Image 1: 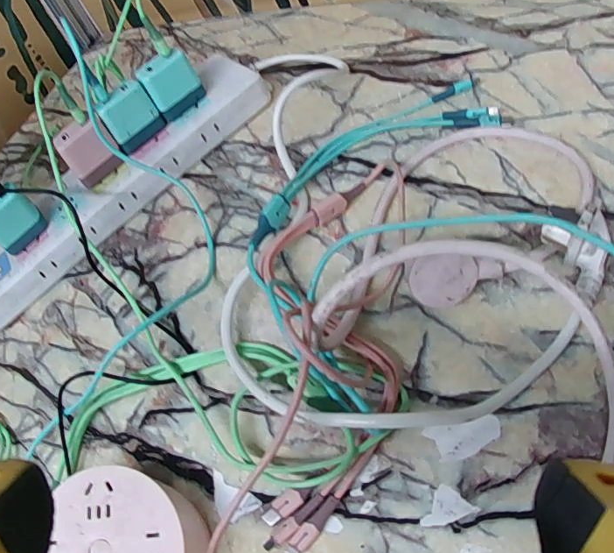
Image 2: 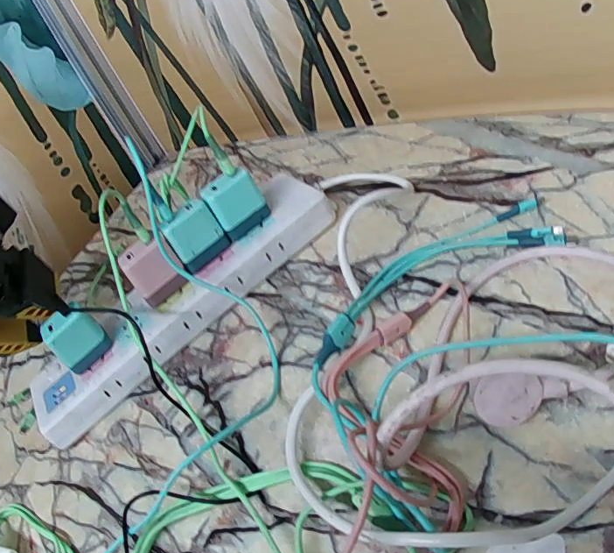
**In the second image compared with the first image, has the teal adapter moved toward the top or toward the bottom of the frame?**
toward the bottom

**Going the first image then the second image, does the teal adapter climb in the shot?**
no

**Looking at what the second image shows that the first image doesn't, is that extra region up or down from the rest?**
up

